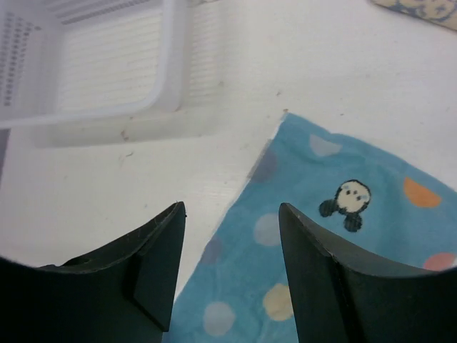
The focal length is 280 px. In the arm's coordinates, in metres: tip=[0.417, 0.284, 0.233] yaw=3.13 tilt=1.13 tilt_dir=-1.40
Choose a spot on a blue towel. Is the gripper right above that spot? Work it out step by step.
Blue towel: at (353, 187)
Where the gripper would land: (297, 226)
Offset right in the image ≈ 0.068 m
Offset up in the image ≈ 0.045 m
Image right, in the arm's axes = (cos(yaw), sin(yaw)) = (cos(3.13), sin(3.13)) = (-1.000, 0.012)
Image up, in the arm's axes = (-sin(yaw), cos(yaw)) = (-0.012, -1.000)
Move = offset right × image right + offset up × image up = 0.068 × (-1.000, 0.012) + 0.045 × (-0.012, -1.000) = (-0.069, -0.044) m
Target = tip + move = (0.417, 0.284) + (-0.069, -0.044) = (0.348, 0.240) m
Length of the move = √((-0.069)² + (-0.044)²) = 0.082 m
Lined up (within 0.02 m)? 0.082 ≥ 0.02, so no
